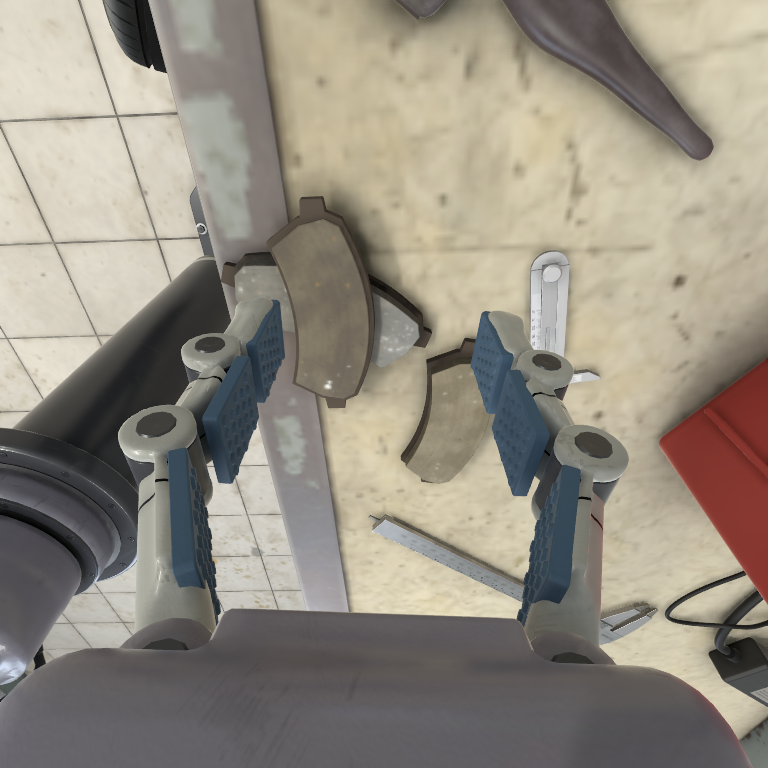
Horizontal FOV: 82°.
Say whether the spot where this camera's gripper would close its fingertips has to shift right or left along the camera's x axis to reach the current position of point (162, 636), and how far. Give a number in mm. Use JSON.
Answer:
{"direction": "left", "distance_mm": 28}

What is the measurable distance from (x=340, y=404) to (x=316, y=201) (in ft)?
0.361

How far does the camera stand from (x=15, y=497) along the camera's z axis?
0.963ft

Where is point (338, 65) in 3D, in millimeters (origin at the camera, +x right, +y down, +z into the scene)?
(-18, -129, 177)

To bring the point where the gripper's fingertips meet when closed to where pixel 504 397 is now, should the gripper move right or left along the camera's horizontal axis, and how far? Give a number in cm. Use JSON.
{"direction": "right", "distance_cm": 3.4}

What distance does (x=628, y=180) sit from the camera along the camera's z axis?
0.659 feet

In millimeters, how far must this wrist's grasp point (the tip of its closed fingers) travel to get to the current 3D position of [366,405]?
138

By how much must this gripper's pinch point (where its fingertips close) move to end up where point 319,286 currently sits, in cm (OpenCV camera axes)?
(-2.9, -3.8, 6.9)

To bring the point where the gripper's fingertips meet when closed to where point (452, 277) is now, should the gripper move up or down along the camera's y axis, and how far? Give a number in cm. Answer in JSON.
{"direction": "up", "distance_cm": 4.7}

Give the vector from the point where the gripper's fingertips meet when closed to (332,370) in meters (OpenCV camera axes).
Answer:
(-0.026, 0.001, 0.096)

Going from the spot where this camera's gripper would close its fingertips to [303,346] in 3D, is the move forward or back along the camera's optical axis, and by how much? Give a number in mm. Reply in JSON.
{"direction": "forward", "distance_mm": 88}

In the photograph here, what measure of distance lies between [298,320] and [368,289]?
0.039 m

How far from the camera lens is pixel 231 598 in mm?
2058

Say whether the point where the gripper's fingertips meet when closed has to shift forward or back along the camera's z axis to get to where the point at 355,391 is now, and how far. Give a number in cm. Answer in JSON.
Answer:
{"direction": "forward", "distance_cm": 10.6}

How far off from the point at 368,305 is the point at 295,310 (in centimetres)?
3.6

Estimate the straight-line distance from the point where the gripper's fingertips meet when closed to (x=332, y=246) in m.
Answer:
0.082

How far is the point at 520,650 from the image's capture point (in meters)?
0.052

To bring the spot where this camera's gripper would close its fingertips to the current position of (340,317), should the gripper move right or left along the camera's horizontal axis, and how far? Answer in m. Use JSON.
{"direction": "left", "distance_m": 0.020}

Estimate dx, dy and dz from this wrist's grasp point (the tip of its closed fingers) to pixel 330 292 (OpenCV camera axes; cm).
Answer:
(-2.4, -3.5, 7.1)

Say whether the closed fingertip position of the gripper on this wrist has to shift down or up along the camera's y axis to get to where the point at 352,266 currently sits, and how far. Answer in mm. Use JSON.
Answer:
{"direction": "up", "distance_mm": 46}
